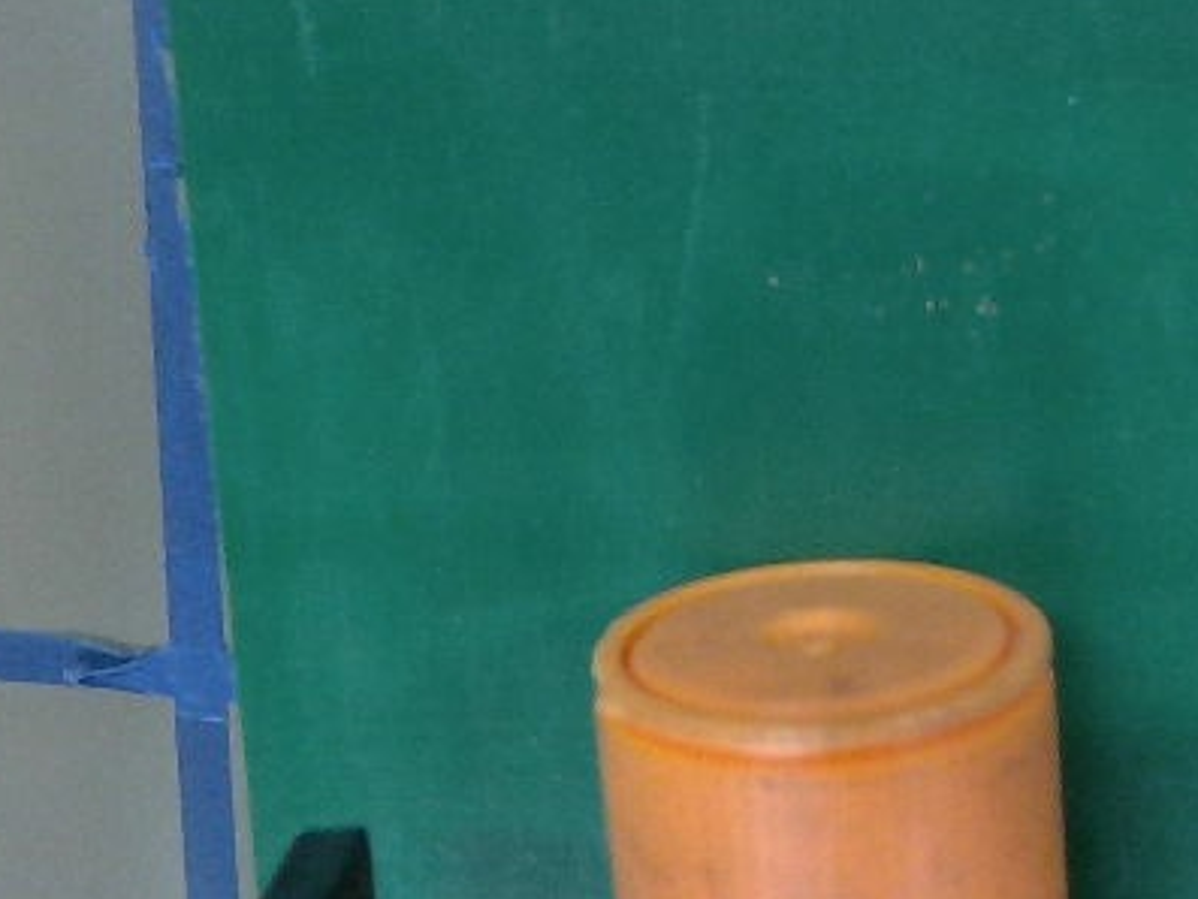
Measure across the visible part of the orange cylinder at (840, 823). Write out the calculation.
Actual size ≈ 4.5 cm
Opposite edges: (610, 836), (1059, 811)
Size in pixels = √((1059 − 610)² + (836 − 811)²) = 450 px
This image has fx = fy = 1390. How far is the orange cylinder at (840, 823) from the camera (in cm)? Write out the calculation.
Distance from the camera = focal length × actual size / size in pixels = 1390 × 4.5 / 450 = 13.9 cm
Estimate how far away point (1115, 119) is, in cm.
14.1
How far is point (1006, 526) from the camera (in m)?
0.151
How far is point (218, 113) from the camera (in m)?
0.151
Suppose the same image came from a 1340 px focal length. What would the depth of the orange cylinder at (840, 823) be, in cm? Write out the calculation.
Distance from the camera = focal length × actual size / size in pixels = 1340 × 4.5 / 450 = 13.4 cm
